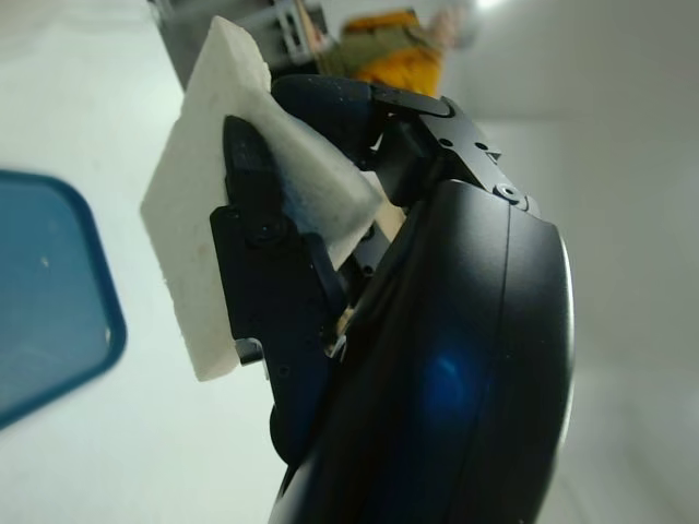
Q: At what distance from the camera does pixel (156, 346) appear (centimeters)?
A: The camera is 34.2 cm from pixel (156, 346).
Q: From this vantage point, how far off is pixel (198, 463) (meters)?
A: The camera is 0.353 m from pixel (198, 463).
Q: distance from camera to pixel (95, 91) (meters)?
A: Pixel (95, 91) sits about 0.352 m away.
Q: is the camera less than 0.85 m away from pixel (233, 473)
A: yes
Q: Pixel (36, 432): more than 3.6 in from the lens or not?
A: yes
